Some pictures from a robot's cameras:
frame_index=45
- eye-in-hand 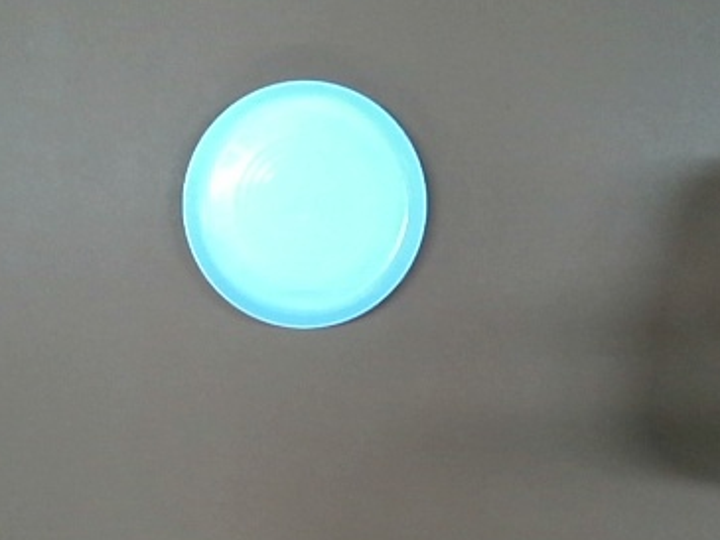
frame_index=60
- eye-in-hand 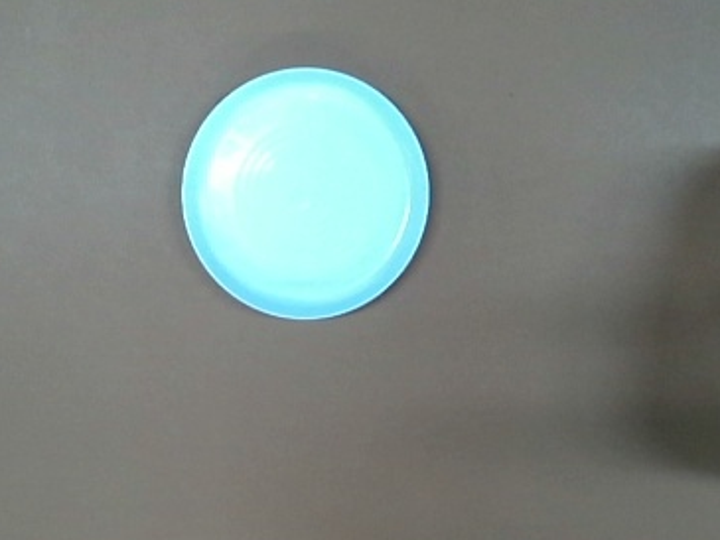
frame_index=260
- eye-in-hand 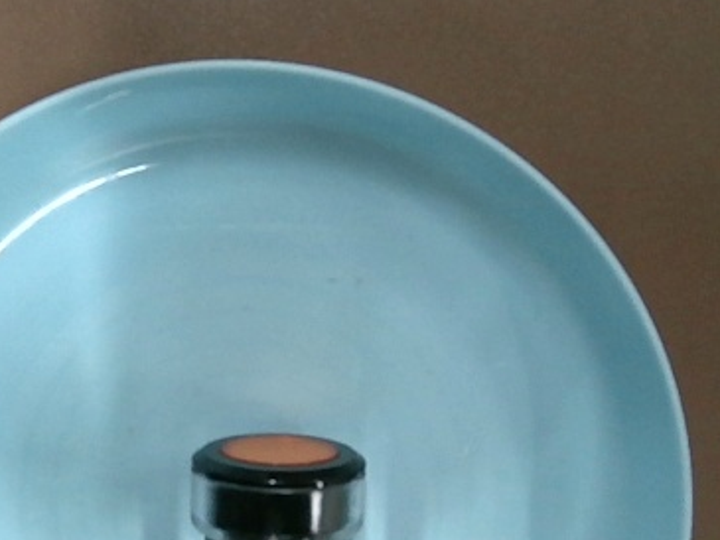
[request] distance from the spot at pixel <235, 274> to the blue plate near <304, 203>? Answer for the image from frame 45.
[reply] 7.7 centimeters.
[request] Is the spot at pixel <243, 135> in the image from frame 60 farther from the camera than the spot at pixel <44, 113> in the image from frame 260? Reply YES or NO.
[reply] YES.
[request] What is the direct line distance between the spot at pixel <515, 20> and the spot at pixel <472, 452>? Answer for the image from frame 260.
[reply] 9.6 centimeters.
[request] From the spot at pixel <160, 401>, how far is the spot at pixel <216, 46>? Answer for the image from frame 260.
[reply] 7.8 centimeters.
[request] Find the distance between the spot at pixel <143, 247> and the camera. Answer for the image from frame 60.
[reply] 60.0 centimeters.
